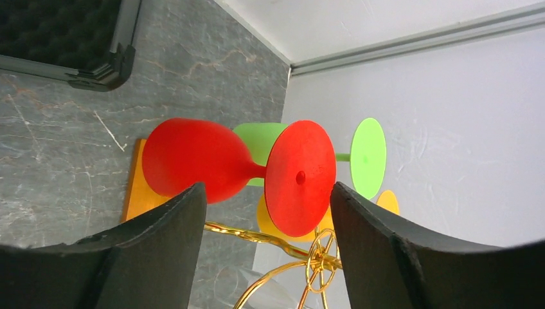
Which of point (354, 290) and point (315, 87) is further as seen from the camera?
point (315, 87)

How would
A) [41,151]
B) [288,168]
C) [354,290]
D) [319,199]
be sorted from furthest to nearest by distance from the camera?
[41,151] > [319,199] > [288,168] > [354,290]

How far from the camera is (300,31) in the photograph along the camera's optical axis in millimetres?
634

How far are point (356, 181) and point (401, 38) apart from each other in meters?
0.48

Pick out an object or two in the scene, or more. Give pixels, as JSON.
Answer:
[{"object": "wine glass rack", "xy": [134, 187]}, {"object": "red wine glass", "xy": [193, 161]}, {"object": "green wine glass", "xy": [367, 154]}]

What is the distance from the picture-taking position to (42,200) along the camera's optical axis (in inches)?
13.68

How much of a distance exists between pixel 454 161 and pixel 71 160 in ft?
1.98

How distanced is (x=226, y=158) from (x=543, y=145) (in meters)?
0.49

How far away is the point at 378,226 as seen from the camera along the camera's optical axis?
8.6cm

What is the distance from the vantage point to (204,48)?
52.9cm

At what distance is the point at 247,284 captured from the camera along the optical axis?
2.061 ft

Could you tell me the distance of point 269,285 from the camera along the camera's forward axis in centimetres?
63.6

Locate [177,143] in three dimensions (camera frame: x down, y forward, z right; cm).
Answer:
(-1.1, 24.2, -8.2)

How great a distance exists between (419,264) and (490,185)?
501 millimetres

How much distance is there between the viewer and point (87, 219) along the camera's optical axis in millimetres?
386

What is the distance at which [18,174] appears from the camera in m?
0.33

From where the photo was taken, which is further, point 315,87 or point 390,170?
point 315,87

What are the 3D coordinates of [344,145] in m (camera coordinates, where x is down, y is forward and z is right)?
(-0.022, 0.631, 0.167)
